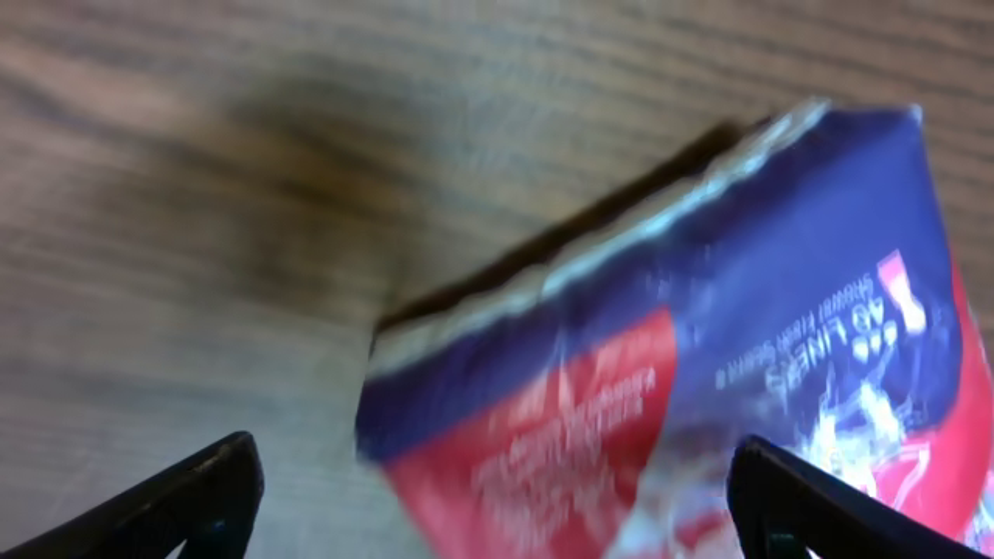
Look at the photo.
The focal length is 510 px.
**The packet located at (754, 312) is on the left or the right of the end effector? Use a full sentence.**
To grasp the packet, the jaws have to slide right.

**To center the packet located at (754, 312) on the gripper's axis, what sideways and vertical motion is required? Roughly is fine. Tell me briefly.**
Go 54 mm right and 21 mm up.

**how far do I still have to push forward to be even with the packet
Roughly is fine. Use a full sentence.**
Counting only the direction the gripper points, the packet is ahead of the jaw tips by 20 mm.

